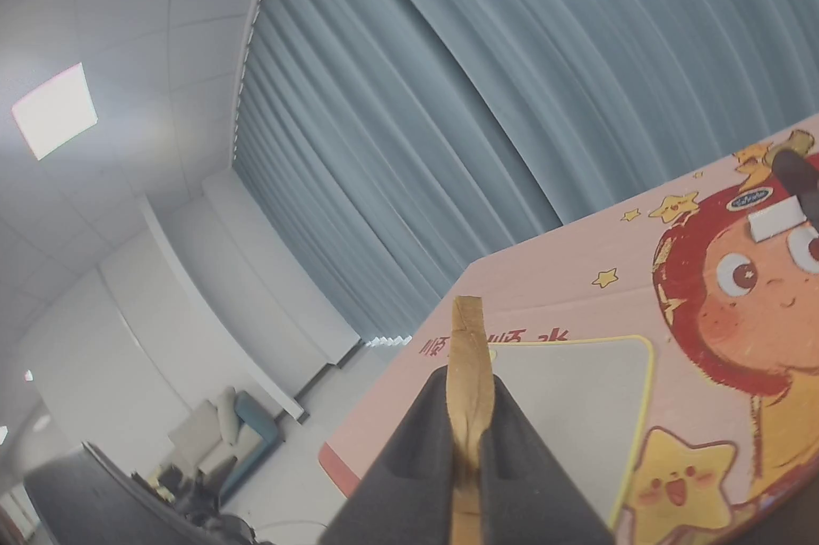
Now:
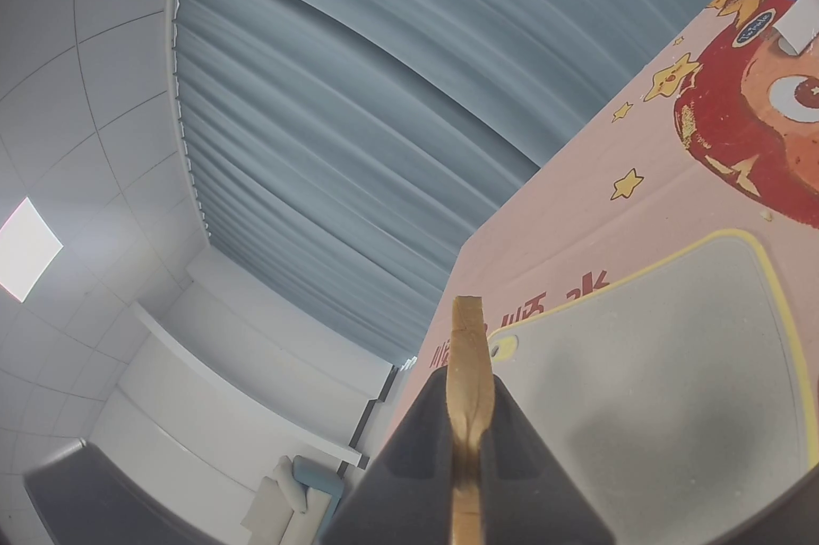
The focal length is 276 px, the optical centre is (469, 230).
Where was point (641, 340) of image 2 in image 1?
[569, 378]
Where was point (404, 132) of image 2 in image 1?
[452, 143]
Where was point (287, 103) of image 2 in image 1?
[356, 75]
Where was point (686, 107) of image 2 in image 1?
[669, 239]
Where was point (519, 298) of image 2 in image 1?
[505, 326]
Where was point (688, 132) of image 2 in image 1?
[659, 260]
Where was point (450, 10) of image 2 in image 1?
[530, 55]
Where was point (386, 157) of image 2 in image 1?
[428, 157]
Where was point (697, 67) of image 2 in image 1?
[695, 209]
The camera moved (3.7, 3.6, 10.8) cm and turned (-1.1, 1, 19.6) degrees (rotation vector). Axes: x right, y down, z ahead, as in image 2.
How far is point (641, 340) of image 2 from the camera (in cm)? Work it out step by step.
Same point in image 1: (569, 378)
Lens distortion: too large to triangulate
Estimated depth ≈ 13.3 cm
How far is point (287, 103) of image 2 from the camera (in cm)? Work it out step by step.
Same point in image 1: (356, 75)
Lens distortion: too large to triangulate
Estimated depth ≈ 108.5 cm
